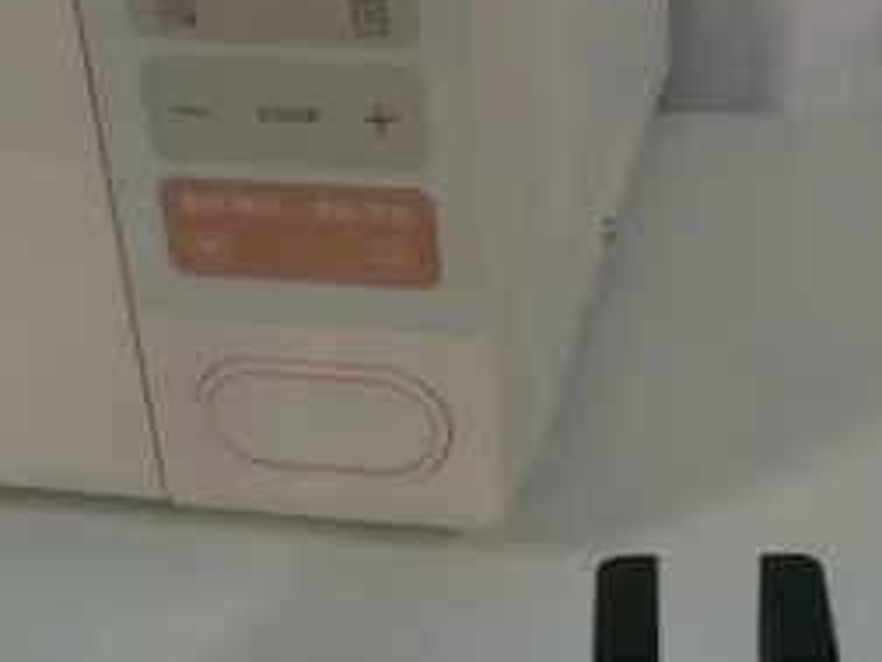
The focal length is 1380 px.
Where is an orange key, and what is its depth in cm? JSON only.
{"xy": [306, 239], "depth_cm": 29.1}
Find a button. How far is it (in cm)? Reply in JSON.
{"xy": [334, 422], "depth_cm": 31.2}
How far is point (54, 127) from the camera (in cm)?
28.4
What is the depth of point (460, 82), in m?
0.27
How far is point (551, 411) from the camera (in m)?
0.35
